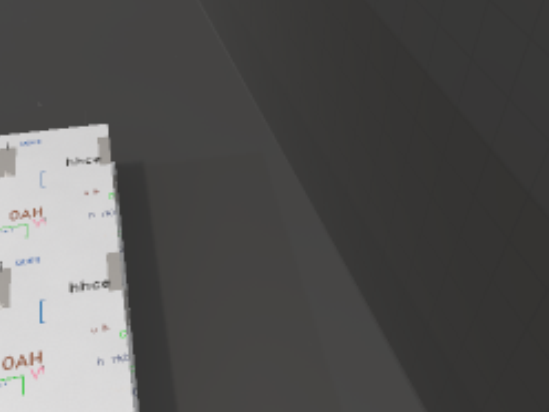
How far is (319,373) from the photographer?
0.222m

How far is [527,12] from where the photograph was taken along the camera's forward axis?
0.315 m

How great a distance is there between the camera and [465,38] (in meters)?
0.367

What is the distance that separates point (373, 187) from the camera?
530 millimetres

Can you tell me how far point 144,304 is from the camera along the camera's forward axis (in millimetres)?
238

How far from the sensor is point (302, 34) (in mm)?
595

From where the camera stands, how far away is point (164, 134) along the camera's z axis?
297 mm
